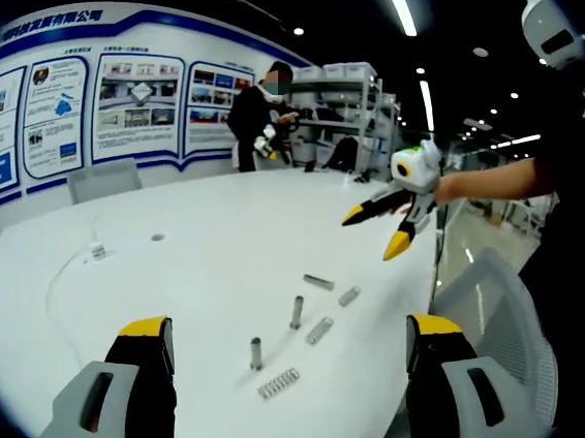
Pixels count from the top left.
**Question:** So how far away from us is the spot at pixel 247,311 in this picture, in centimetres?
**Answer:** 32.0

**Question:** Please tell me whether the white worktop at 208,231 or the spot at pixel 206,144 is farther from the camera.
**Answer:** spot at pixel 206,144

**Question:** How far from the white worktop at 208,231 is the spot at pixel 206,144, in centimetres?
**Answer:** 213.7

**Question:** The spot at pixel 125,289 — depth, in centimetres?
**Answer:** 29.8

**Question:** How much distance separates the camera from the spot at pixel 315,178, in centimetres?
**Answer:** 146.9

